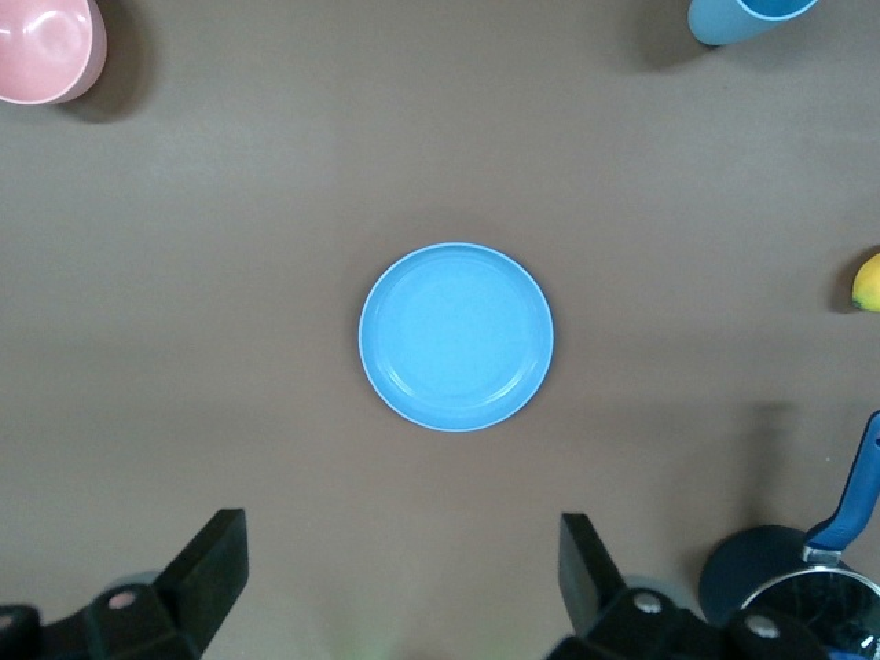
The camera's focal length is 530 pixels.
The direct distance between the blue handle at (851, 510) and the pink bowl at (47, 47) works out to 89.3 centimeters.
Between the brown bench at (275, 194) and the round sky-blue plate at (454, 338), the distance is 23.7 centimeters.
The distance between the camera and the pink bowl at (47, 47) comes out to 51.5 centimeters.
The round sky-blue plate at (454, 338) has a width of 20.3 centimeters.
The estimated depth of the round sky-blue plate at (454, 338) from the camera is 56.3 centimeters.
